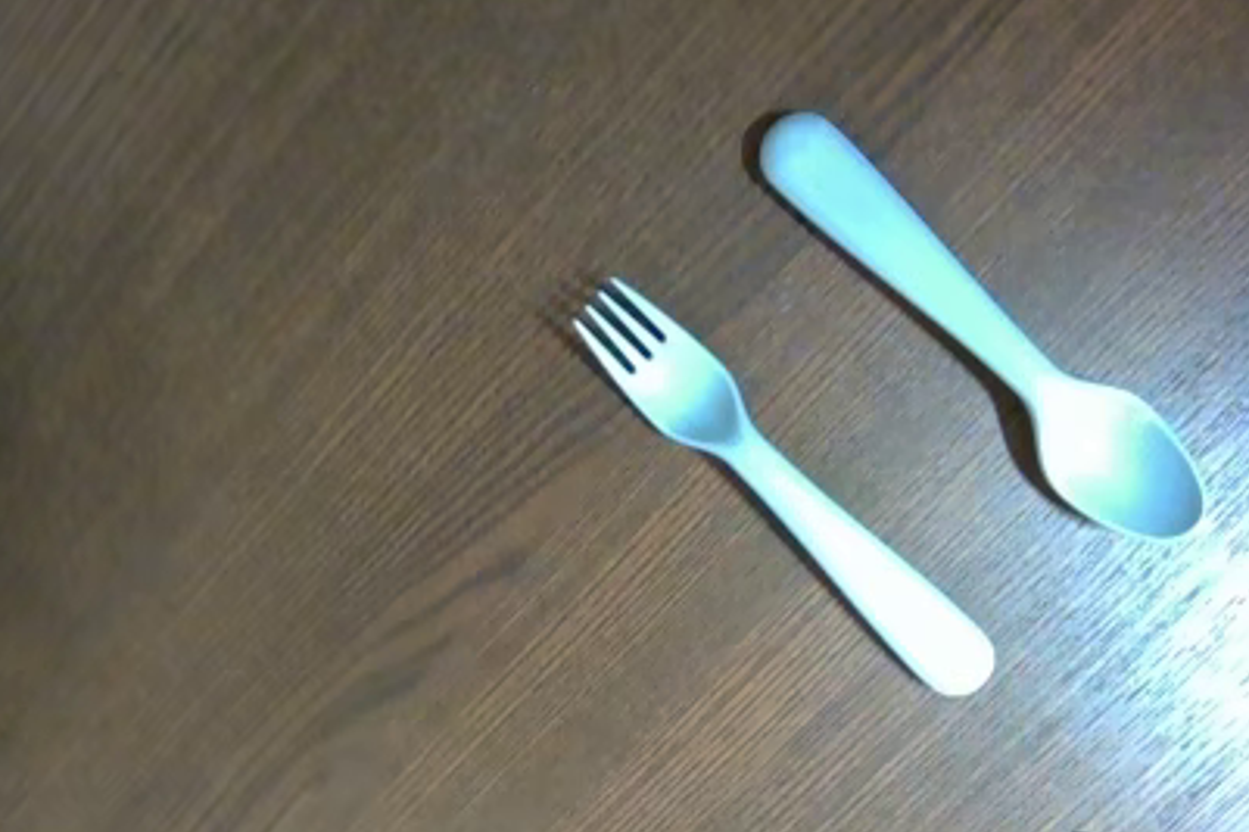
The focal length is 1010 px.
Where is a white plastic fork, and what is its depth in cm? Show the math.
Pixel: (674, 381)
Edges: (591, 299), (979, 686)
Size in the image = sqrt((979 - 591)**2 + (686 - 299)**2) = 548 px
Physical size ~ 16.1 cm
Depth = focal length * physical size / size in the image = 1010 * 16.1 / 548 = 29.7 cm
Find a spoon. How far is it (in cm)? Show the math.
Pixel: (1119, 468)
Edges: (777, 123), (1184, 530)
Size in the image = sqrt((1184 - 777)**2 + (530 - 123)**2) = 576 px
Physical size ~ 16.1 cm
Depth = focal length * physical size / size in the image = 1010 * 16.1 / 576 = 28.2 cm
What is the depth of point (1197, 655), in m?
0.30
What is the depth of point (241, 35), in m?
0.29
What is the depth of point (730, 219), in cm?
28.9
